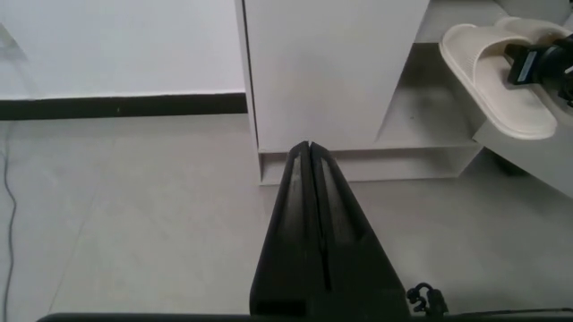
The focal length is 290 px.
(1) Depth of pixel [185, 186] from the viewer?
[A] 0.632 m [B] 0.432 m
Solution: A
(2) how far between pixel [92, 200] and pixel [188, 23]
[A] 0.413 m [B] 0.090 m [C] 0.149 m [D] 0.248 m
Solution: A
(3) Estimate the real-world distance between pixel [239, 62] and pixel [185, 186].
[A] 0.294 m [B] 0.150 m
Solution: A
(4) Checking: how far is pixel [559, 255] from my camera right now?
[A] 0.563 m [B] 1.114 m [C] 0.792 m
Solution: A
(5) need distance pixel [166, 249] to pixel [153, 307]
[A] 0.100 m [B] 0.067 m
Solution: A
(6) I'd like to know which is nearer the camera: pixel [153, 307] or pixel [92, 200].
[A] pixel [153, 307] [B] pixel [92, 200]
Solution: A
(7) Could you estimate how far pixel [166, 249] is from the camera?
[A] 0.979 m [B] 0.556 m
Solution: B
